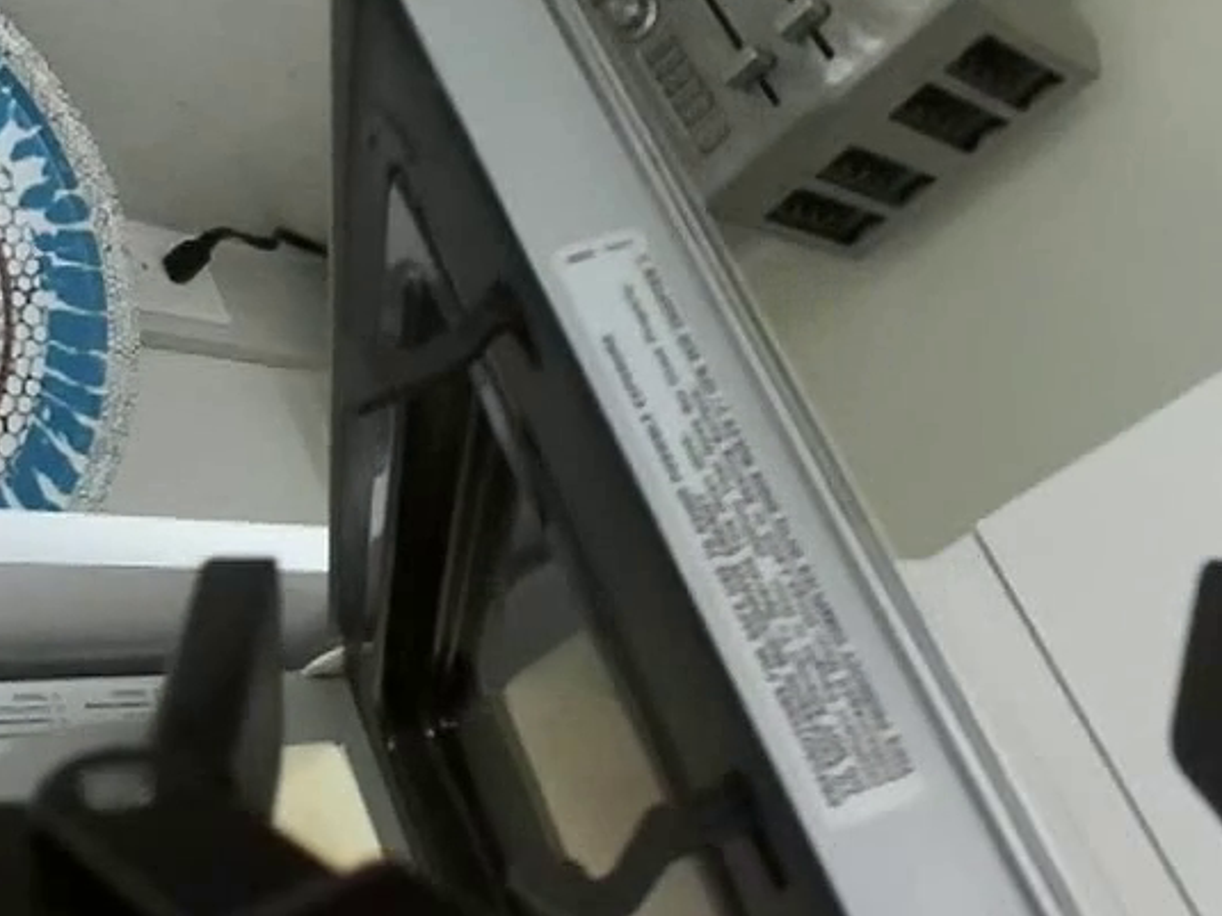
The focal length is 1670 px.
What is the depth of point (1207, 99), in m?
1.189
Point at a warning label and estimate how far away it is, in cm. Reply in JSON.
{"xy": [725, 515], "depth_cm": 25.2}
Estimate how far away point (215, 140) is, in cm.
120.4
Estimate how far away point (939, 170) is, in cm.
122.5
